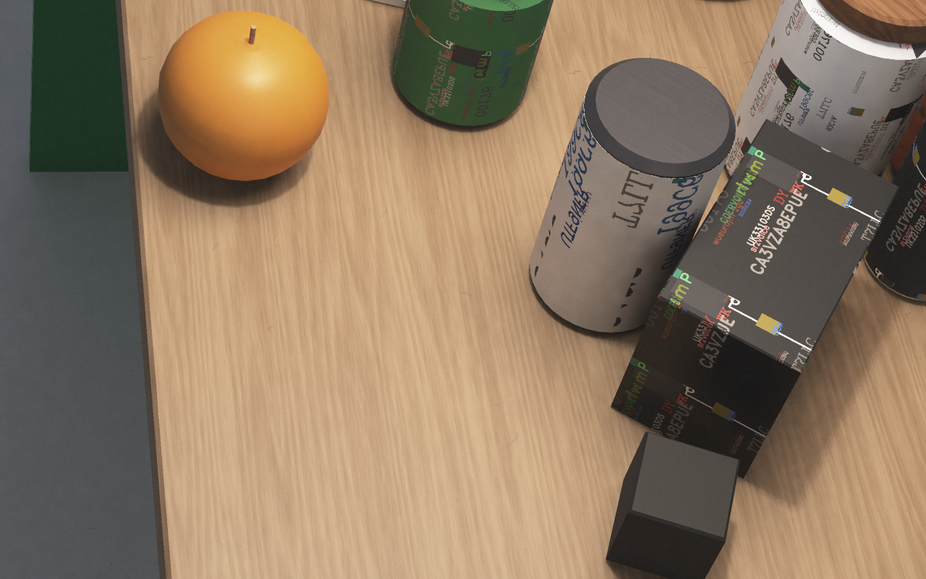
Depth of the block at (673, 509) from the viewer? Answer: roughly 88cm
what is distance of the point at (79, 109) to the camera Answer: roughly 202cm
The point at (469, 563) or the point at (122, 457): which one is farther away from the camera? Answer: the point at (122, 457)
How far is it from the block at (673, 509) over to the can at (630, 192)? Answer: roughly 13cm
